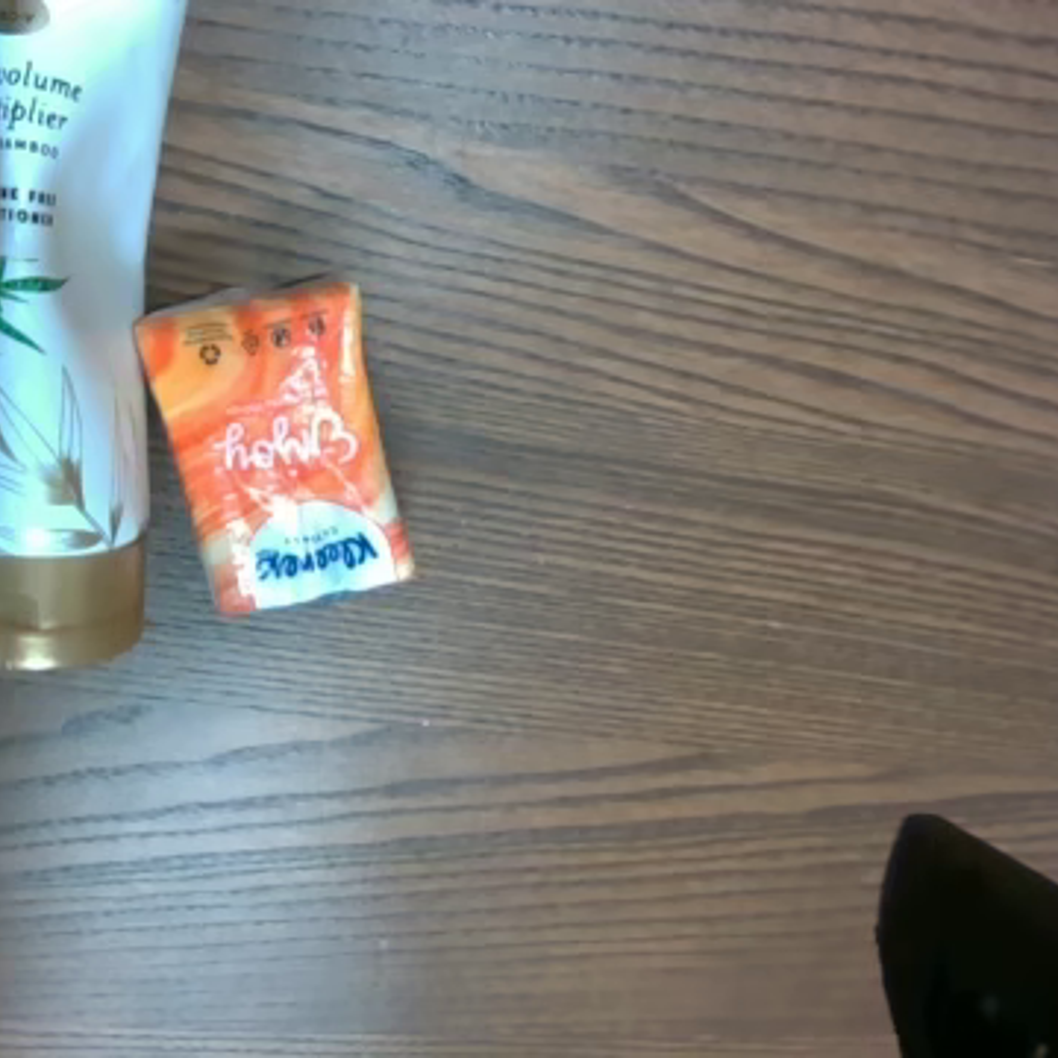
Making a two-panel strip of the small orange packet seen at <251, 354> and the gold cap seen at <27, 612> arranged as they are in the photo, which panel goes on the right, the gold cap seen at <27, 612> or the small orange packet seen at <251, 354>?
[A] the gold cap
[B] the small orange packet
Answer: B
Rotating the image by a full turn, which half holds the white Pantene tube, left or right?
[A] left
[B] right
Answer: A
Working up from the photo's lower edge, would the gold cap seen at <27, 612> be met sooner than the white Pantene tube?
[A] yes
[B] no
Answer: A
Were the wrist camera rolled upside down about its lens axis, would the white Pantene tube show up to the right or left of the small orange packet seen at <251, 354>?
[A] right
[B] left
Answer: A
